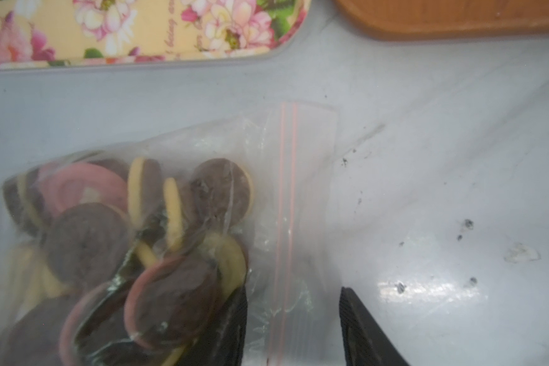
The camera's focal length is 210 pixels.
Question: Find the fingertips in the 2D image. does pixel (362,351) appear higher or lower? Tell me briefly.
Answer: In the 2D image, pixel (362,351) appears lower than the fingertips.

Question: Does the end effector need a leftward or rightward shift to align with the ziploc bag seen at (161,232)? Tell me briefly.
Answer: Left.

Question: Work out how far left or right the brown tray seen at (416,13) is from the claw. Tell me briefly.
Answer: 5.2 centimeters right.

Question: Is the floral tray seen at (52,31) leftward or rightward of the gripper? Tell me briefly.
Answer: My answer: left.

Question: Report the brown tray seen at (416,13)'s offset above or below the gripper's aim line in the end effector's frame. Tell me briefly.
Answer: You'd move 10.7 centimeters up.

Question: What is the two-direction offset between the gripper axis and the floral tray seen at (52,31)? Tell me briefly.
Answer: Go 12.8 centimeters left and 10.4 centimeters up.

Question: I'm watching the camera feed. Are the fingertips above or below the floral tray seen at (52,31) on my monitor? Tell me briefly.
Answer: In the image, the fingertips are below the floral tray seen at (52,31).

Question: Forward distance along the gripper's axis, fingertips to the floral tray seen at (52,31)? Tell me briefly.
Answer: Estimated 7.2 centimeters.

